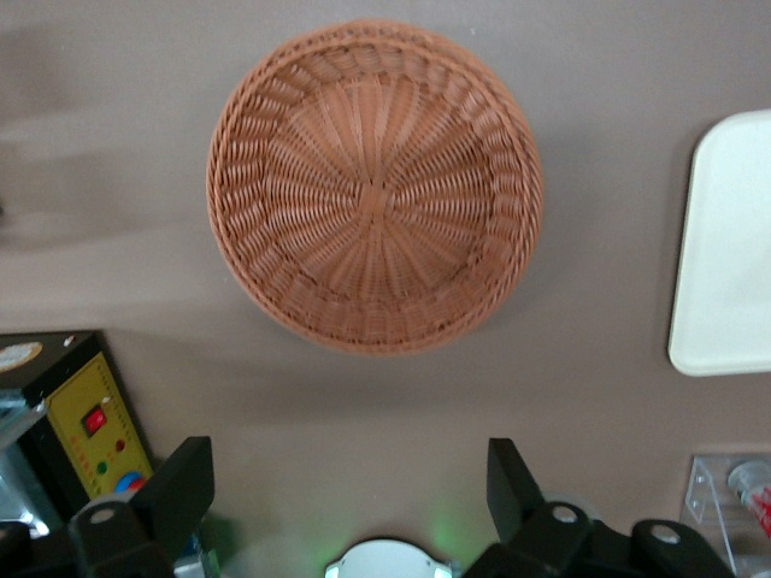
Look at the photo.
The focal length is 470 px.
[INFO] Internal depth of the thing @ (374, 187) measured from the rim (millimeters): 46
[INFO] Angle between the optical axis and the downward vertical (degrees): 25
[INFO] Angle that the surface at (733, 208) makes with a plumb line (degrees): 89
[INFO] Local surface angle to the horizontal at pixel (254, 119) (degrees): 60
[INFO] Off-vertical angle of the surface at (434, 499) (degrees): 90
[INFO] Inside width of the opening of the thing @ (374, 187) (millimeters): 274
